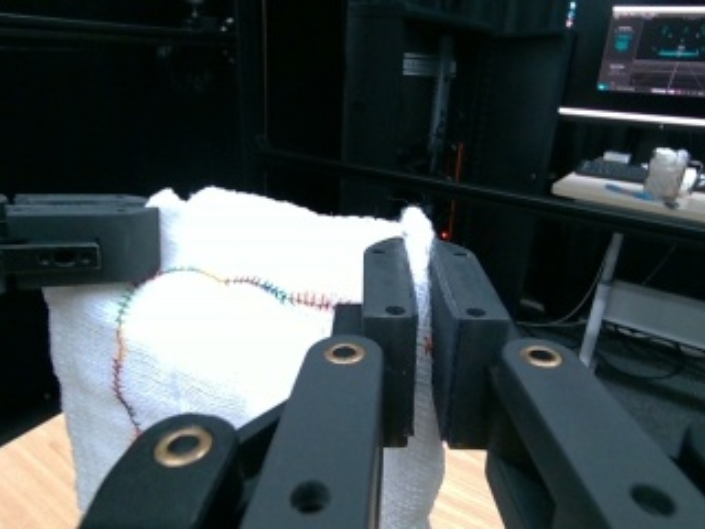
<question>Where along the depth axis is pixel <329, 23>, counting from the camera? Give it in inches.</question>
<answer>51.0 in</answer>
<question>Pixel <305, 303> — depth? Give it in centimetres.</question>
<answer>13.0 cm</answer>
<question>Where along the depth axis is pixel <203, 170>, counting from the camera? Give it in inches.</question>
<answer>55.6 in</answer>
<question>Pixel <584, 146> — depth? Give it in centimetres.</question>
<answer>174.8 cm</answer>
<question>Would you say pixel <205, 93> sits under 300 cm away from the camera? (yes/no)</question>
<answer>yes</answer>
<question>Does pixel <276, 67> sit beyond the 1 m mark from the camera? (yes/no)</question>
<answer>yes</answer>
